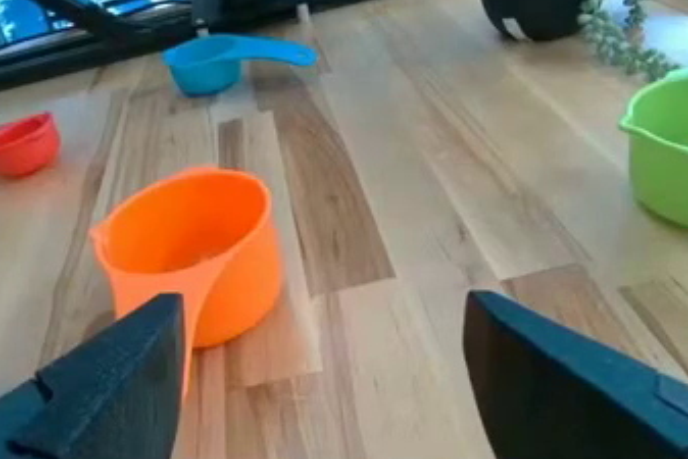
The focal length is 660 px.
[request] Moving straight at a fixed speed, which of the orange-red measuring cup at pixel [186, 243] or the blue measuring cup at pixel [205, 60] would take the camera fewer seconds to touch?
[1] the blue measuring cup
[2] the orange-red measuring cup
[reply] [2]
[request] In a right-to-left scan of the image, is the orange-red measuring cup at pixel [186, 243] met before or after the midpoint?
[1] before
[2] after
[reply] [2]
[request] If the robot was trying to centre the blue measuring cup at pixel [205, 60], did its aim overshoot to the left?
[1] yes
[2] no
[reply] [2]
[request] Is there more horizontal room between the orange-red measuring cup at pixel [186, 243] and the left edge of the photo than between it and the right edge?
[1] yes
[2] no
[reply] [2]
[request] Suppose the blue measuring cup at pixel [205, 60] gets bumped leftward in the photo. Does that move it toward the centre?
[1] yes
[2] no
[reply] [2]
